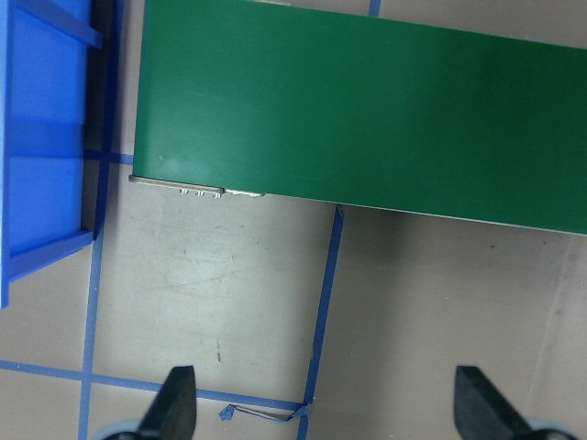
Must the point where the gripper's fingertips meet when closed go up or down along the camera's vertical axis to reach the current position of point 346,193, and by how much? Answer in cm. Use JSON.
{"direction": "up", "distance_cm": 8.1}

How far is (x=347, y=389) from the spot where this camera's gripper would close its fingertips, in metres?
0.325

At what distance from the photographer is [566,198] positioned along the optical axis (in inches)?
14.14

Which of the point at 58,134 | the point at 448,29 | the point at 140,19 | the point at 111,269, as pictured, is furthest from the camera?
the point at 111,269

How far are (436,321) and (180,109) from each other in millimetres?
327

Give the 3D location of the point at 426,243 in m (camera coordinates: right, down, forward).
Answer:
(0.133, 0.022, 0.434)

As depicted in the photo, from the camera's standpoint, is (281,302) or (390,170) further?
(281,302)

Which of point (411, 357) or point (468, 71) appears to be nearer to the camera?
point (468, 71)

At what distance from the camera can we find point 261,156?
35.2 cm

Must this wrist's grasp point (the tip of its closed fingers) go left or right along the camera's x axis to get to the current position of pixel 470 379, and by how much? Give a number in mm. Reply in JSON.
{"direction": "right", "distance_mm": 42}

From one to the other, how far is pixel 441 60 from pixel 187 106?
0.209 meters

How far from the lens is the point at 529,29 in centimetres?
40.3

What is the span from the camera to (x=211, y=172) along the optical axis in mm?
353

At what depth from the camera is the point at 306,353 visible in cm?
45.2

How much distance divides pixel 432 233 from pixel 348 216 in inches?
3.45

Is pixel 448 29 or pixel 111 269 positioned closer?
pixel 448 29

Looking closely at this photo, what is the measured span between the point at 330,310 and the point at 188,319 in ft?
0.490

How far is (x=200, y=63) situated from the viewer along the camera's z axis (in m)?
0.342

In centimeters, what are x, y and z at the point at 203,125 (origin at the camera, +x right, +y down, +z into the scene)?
(-7.6, -7.9, 34.8)

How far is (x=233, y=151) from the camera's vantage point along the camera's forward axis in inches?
13.82

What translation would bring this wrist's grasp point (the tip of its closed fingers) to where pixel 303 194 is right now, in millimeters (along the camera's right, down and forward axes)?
(-6, -80, 195)

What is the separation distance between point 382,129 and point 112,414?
0.409m

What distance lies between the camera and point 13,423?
46.4cm

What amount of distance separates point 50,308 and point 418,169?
0.393 m

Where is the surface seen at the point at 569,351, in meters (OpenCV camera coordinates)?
(0.292, 0.139, 0.452)

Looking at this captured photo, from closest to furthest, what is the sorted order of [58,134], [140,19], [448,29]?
[448,29] < [58,134] < [140,19]

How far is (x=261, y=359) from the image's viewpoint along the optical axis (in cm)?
45.3
